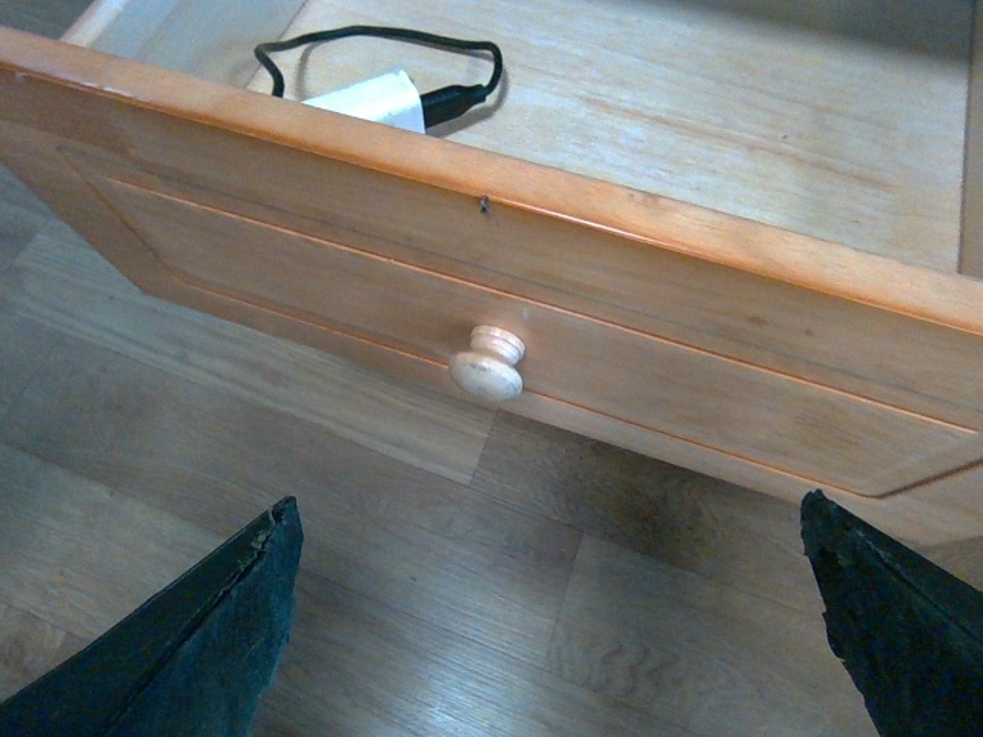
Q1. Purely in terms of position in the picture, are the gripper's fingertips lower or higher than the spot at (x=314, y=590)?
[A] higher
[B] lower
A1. [A] higher

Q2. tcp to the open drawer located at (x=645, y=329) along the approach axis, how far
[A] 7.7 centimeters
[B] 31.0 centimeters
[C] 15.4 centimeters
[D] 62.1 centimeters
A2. [A] 7.7 centimeters

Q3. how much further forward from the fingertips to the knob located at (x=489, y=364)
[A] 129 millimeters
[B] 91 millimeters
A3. [B] 91 millimeters

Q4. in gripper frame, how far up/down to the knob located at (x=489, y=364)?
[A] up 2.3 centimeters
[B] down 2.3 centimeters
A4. [B] down 2.3 centimeters

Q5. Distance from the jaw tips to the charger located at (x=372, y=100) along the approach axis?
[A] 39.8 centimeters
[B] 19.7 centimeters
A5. [B] 19.7 centimeters

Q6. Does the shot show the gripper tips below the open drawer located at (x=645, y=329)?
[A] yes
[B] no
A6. [A] yes

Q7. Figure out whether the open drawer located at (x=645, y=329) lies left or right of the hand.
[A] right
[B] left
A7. [A] right

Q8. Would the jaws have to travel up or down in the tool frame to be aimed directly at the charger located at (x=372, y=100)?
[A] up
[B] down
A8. [A] up

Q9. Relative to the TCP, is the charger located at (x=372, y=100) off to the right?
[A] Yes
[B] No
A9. [B] No

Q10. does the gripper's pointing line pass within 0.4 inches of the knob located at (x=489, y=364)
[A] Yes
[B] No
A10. [B] No

